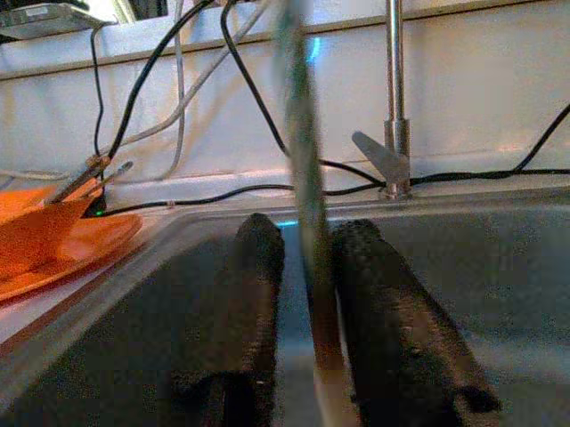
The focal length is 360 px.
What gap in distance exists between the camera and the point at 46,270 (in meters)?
0.314

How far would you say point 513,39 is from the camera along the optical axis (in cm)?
40.6

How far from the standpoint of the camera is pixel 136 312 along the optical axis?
11.24 inches

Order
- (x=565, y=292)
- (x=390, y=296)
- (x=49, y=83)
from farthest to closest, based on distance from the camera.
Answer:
(x=49, y=83) > (x=565, y=292) > (x=390, y=296)

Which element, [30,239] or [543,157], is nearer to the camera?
[30,239]

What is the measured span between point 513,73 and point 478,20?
74mm

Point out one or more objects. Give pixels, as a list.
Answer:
- thin chopstick (302,170)

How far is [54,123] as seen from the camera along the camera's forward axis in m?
0.500

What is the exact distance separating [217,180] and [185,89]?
12.4cm

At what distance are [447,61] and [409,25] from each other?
0.063 meters

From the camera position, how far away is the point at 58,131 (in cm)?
50.2

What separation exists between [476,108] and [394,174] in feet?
0.507

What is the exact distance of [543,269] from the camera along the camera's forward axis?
1.184 feet

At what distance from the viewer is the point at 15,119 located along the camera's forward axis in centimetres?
51.0

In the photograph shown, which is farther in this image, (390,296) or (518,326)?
(518,326)

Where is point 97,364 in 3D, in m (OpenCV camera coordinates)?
(-0.126, 0.104, 0.238)

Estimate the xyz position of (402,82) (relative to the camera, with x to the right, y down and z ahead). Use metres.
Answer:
(0.126, -0.139, 0.388)

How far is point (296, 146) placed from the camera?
0.081m
